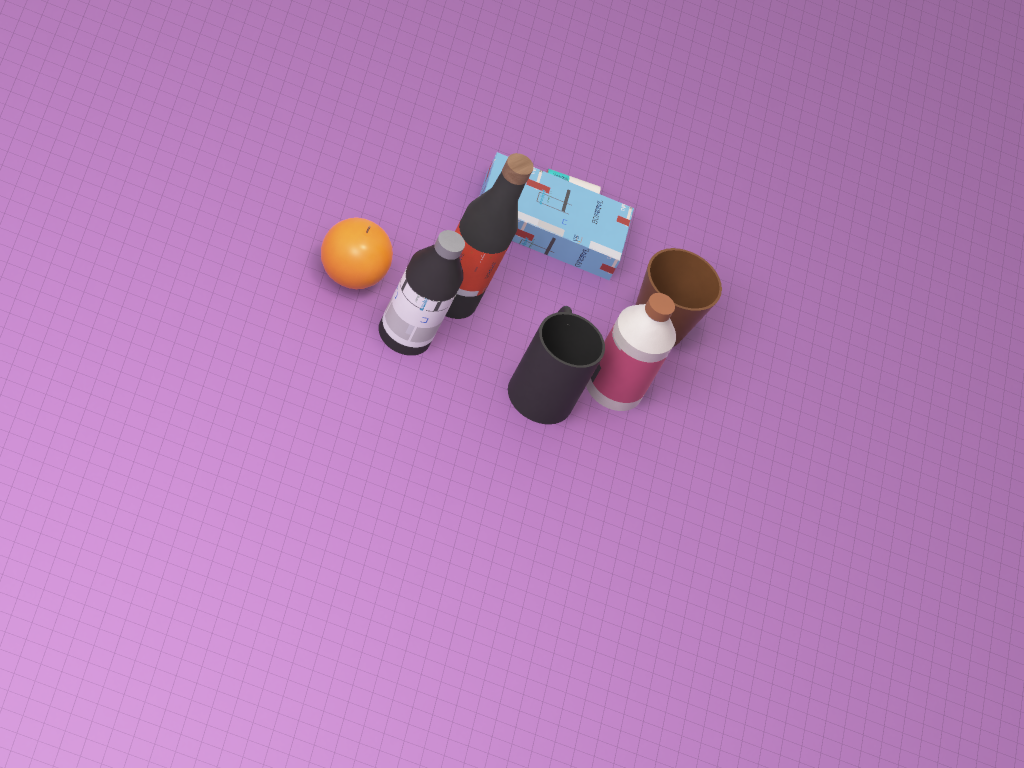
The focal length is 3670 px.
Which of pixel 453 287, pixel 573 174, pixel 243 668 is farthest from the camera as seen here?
pixel 573 174

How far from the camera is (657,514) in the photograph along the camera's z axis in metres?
3.992

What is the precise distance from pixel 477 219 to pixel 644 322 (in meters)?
0.213

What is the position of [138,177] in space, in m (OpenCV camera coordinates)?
(-0.411, -0.227, 4.039)

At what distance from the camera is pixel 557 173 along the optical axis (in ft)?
13.902

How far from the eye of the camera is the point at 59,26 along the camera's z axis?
4139 mm

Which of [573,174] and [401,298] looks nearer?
[401,298]

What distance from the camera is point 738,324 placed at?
4212mm

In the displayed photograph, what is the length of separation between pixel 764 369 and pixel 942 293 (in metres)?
0.299

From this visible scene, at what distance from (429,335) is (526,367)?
0.112 metres

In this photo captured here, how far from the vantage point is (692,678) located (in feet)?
12.689

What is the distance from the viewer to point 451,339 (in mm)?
4048

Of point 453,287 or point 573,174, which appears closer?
point 453,287

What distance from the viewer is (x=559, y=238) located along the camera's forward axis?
13.624ft

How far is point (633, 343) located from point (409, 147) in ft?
1.323

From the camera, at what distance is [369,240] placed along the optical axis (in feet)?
13.115

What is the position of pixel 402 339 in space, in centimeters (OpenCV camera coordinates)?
(-11.9, -4.8, 399.2)
